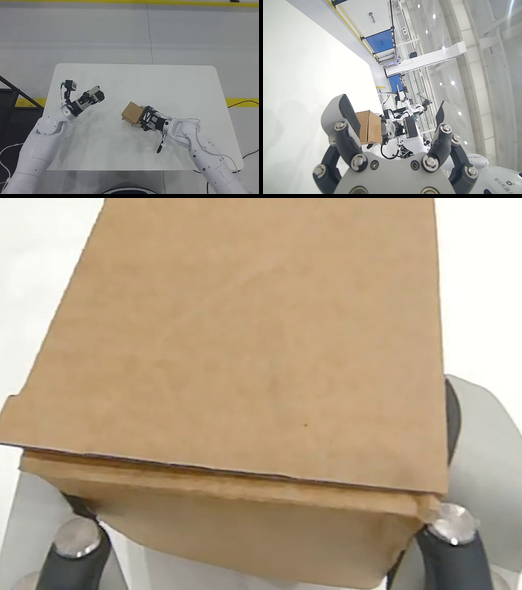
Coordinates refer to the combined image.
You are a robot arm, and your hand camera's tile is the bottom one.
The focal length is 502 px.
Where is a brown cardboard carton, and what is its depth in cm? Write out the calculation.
Position in the image: (247, 336)
Endpoints: (32, 368), (444, 380)
Size in the image = sqrt((444 - 32)^2 + (380 - 368)^2) = 412 px
Actual size: about 7.6 cm
Depth = focal length * actual size / size in the image = 502 * 7.6 / 412 = 9.3 cm
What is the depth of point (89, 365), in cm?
9.3
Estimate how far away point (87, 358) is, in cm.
9.4
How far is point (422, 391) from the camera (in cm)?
8.8
